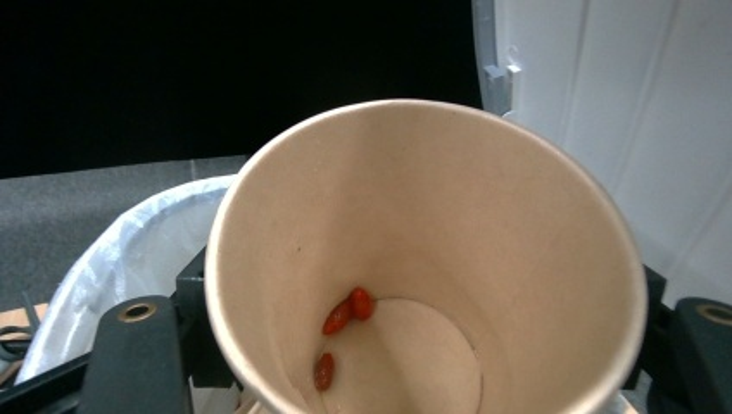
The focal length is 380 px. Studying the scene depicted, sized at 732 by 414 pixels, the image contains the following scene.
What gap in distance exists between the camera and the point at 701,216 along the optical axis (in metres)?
0.107

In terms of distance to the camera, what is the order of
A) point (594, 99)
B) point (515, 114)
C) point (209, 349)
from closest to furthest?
point (209, 349)
point (594, 99)
point (515, 114)

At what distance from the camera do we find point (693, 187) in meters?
0.107

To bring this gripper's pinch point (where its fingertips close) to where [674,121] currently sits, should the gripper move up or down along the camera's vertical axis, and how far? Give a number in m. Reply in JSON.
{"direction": "up", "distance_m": 0.031}

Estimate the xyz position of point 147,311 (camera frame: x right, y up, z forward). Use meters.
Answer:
(-0.038, -0.018, 0.065)

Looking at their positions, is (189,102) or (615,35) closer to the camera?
(615,35)

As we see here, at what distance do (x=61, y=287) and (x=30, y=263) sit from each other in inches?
54.97

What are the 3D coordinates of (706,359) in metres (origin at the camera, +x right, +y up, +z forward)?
(0.050, -0.022, 0.054)

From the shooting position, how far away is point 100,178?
149.0 cm

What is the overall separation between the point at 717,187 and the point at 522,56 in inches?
3.81

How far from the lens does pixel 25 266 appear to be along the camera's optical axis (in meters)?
1.157

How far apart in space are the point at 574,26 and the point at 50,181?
185.4cm

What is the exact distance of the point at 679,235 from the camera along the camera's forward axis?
11.6 centimetres

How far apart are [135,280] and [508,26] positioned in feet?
0.672

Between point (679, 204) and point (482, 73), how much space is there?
11.2cm

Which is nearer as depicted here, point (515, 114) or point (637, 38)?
point (637, 38)

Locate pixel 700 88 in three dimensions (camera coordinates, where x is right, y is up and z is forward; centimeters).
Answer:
(8.7, 3.1, 9.6)

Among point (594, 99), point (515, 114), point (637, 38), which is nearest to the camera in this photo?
point (637, 38)

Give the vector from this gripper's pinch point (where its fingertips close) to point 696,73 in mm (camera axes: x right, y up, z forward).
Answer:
(76, 41, -17)

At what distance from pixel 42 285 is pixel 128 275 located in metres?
1.297

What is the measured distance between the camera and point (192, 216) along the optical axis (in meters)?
0.196

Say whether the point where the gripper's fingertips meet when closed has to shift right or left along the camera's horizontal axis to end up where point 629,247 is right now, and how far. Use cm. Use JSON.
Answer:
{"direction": "right", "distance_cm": 3.9}

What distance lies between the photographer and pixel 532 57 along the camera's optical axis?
0.163 metres

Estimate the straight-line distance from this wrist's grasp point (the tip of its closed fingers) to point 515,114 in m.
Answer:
0.116

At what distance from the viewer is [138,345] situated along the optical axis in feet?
0.187

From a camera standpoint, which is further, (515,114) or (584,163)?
(515,114)

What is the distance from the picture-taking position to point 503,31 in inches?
6.90
